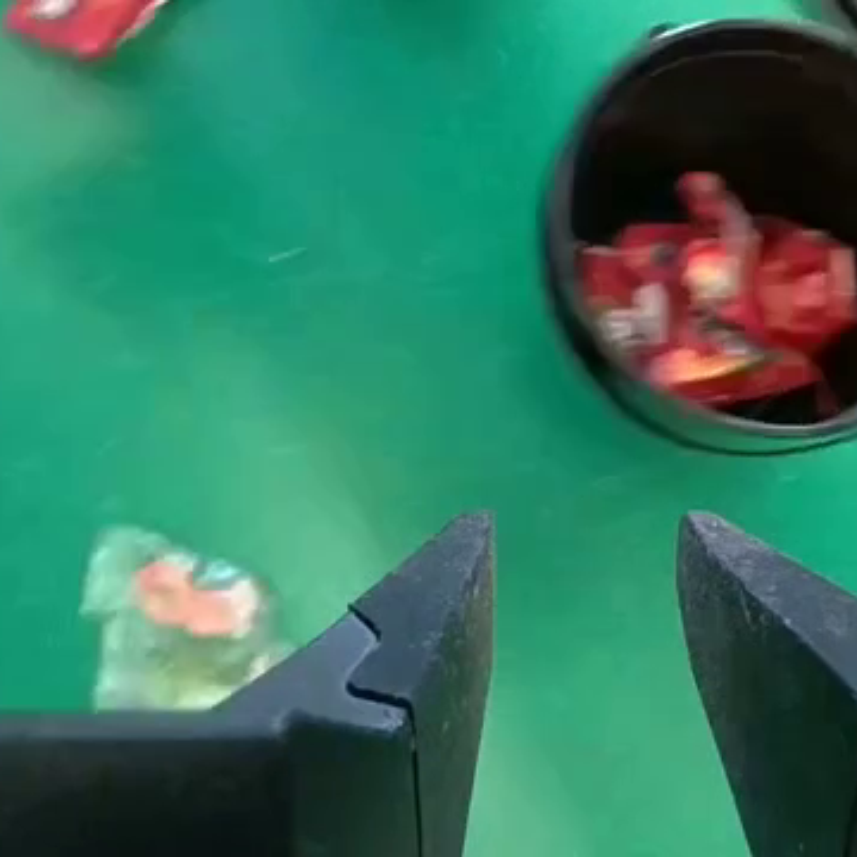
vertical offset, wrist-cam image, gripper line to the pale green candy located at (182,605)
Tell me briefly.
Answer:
Offset is 13.2cm down.
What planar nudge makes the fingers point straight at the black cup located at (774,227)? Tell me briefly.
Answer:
Roughly 9.4cm to the right and 1.7cm up.
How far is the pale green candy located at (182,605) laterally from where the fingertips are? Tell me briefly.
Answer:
About 16.0cm to the left, I think.
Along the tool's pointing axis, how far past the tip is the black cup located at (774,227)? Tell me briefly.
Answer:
Around 24.8cm forward.
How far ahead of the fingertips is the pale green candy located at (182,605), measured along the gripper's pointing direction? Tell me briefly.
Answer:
Around 18.4cm to go.
